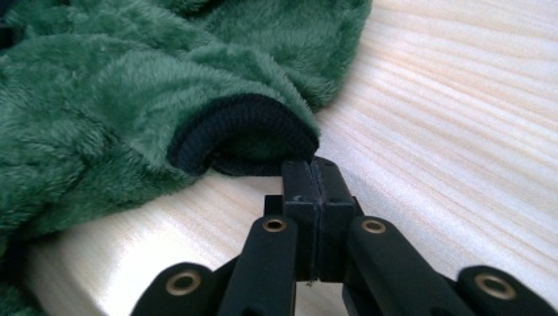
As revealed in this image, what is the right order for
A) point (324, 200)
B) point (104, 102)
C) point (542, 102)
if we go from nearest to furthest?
1. point (324, 200)
2. point (104, 102)
3. point (542, 102)

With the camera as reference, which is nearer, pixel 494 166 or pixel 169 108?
pixel 169 108

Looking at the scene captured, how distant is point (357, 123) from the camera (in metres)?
0.127

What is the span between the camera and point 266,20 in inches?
5.41

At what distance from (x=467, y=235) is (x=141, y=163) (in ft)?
0.392

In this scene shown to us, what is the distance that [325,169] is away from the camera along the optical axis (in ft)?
0.293

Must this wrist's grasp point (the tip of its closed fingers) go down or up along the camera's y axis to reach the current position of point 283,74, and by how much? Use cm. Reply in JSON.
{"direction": "up", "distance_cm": 3.6}

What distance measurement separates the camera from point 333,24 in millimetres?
124

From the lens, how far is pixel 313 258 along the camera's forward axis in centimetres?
7.7

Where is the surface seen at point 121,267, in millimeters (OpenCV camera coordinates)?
(-62, 44, 113)

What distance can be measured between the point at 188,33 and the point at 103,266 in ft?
0.333

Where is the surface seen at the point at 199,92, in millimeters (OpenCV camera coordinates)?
(-25, -21, 91)

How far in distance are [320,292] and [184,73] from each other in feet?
0.276

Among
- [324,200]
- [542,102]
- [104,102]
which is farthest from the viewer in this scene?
[542,102]

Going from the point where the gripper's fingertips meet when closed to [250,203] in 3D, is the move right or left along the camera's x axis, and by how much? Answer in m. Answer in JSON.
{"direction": "left", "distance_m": 0.020}

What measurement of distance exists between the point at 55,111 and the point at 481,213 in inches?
6.20

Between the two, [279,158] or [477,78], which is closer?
[279,158]

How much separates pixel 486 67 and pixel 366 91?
5.6cm

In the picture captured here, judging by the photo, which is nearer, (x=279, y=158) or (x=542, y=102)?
(x=279, y=158)

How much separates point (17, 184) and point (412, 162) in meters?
0.138

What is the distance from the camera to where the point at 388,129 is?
0.409ft

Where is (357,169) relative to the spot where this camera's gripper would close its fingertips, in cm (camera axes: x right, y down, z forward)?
(2.4, -0.2, 0.7)

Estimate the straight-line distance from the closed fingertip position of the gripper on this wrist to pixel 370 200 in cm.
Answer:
3.0

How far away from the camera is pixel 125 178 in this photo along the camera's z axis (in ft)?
0.313

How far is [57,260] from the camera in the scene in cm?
11.7

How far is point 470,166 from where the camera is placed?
11.5 cm

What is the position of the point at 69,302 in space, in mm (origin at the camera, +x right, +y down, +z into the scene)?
(-81, 56, 110)
